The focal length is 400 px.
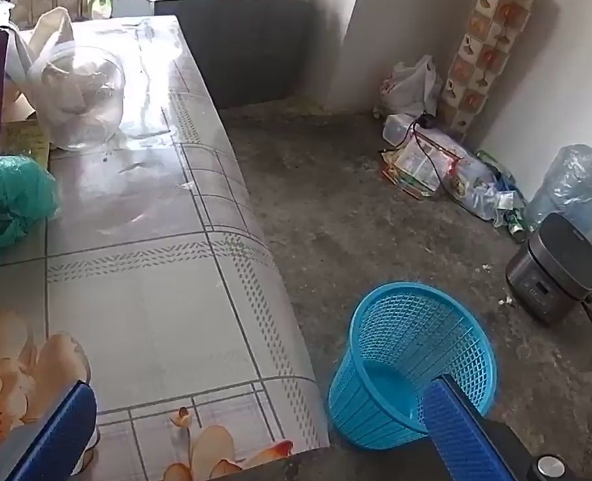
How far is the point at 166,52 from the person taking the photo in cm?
44.0

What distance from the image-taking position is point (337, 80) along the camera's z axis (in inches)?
55.29

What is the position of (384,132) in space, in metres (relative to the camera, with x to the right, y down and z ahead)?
(0.331, -0.402, 1.436)

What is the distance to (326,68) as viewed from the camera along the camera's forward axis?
4.569 feet

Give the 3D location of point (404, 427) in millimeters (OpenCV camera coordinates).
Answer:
(153, 251, 496)

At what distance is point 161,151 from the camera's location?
29.5 cm

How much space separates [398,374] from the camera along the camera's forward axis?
75.1 centimetres

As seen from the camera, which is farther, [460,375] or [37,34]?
[460,375]

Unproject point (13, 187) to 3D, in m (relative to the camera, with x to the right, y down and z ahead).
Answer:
(-0.148, -0.032, 0.175)

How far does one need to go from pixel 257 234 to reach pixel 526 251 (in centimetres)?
96.6

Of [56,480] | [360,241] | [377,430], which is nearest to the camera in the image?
[56,480]

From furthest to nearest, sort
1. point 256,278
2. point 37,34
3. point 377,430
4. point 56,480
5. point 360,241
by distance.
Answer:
point 360,241 → point 377,430 → point 37,34 → point 256,278 → point 56,480

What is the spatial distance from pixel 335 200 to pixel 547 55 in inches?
41.47

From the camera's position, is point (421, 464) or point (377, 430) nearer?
point (377, 430)

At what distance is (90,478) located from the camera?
131 millimetres

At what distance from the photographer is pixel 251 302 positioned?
220 millimetres

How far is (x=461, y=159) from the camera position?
4.253 feet

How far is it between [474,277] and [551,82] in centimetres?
86.9

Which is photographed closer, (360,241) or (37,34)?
(37,34)

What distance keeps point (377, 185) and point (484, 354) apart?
0.734m

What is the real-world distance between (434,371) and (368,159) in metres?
0.811

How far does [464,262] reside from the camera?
3.537ft

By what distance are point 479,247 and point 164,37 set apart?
103.8 cm
